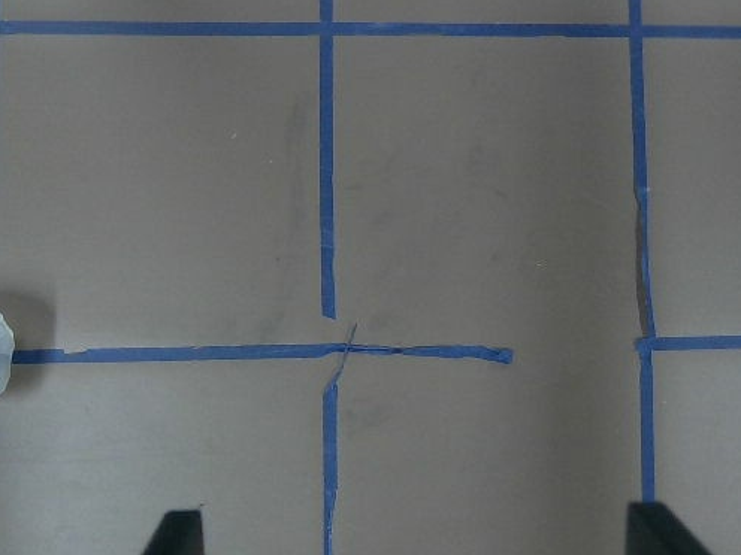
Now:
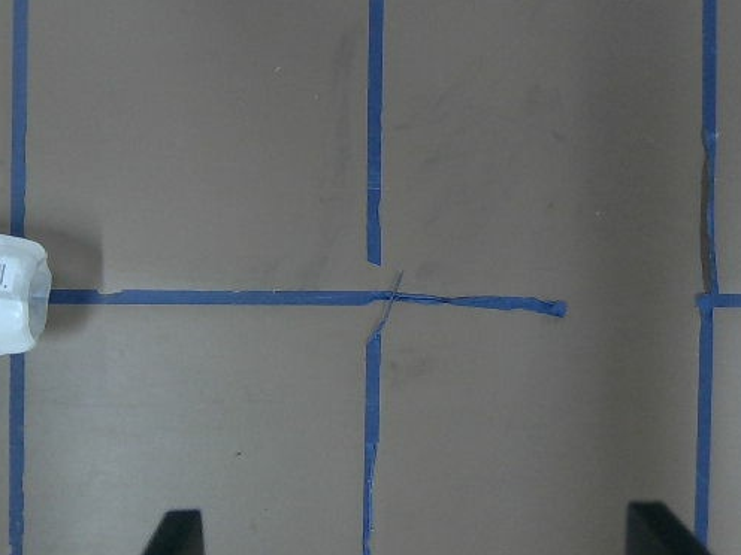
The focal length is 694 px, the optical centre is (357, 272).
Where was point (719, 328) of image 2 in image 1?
[658, 370]
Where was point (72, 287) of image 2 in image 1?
[38, 347]
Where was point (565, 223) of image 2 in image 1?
[509, 274]
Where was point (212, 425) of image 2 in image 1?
[176, 478]
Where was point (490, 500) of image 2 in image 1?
[446, 543]
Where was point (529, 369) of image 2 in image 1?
[479, 414]
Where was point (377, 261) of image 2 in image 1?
[331, 315]
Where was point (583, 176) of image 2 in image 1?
[524, 230]
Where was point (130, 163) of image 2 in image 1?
[94, 227]
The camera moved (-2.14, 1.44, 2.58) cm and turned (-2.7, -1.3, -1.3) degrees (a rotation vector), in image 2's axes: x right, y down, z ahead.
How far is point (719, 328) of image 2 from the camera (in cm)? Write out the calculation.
Same point in image 1: (658, 370)
Lens distortion: small
Corrected for the turn = (658, 370) rotated by (2.7, 1.3, 1.3) degrees = (673, 345)
Parallax in x = 673 - 719 = -46 px
Pixels from centre = 673 - 357 = 316 px
Depth = (focal length * move right - pixels from centre * move ahead) / parallax = (694 * (-2.14) - 316 * 2.58) / (-46) = (-1485.16 - 815.28) / (-46) = -2300.44 / (-46) = 50.0 cm
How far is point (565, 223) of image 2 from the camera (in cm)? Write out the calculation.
Same point in image 1: (509, 274)
Lens distortion: small
Corrected for the turn = (509, 274) rotated by (2.7, 1.3, 1.3) degrees = (526, 245)
Parallax in x = 526 - 565 = -39 px
Pixels from centre = 526 - 357 = 169 px
Depth = (focal length * move right - pixels from centre * move ahead) / parallax = (694 * (-2.14) - 169 * 2.58) / (-39) = (-1485.16 - 436.02) / (-39) = -1921.18 / (-39) = 49.3 cm
